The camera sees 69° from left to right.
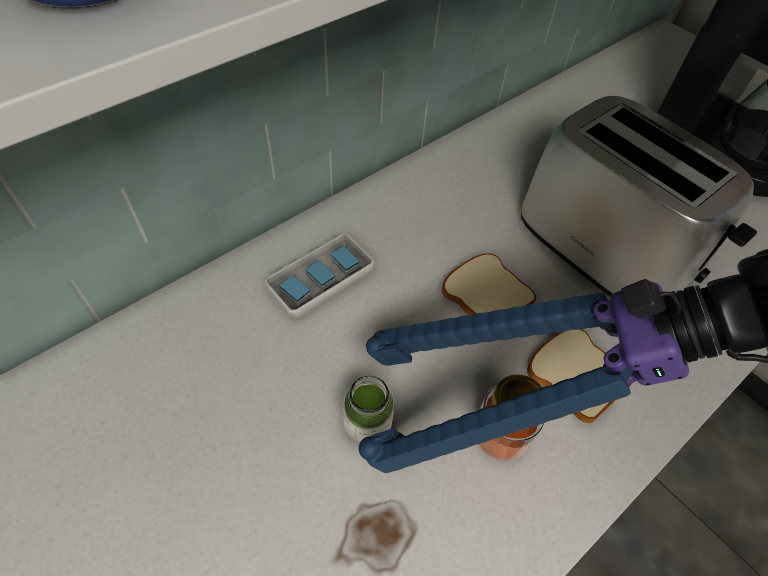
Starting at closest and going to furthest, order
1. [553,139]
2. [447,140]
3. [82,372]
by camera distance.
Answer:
[82,372] → [553,139] → [447,140]

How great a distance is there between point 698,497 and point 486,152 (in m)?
1.223

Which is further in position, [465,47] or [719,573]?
[719,573]

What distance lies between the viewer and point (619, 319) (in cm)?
50.5

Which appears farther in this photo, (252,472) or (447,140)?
(447,140)

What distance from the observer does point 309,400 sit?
72.4 centimetres

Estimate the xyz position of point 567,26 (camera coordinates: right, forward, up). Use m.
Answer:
(0.350, 1.071, 0.498)

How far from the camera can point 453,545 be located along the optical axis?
2.070 feet

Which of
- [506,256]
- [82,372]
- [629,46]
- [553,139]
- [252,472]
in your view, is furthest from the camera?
[629,46]

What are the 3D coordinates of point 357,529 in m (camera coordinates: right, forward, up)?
(-0.030, 0.636, -0.273)

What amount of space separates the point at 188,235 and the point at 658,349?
603 millimetres

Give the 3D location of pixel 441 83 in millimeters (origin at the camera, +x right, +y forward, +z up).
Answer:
(95, 930, 339)

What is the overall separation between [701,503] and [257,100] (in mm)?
1594

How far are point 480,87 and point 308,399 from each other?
2.107 ft

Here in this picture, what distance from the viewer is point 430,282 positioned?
33.18 inches

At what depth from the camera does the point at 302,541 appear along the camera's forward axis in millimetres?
626

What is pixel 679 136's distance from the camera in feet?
2.521

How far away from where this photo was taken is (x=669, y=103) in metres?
1.003

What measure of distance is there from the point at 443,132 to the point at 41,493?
82.1cm

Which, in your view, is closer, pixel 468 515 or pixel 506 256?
pixel 468 515

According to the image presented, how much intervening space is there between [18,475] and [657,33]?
1459 millimetres

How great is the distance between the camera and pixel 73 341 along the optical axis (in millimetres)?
759

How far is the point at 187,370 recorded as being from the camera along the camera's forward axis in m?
0.742
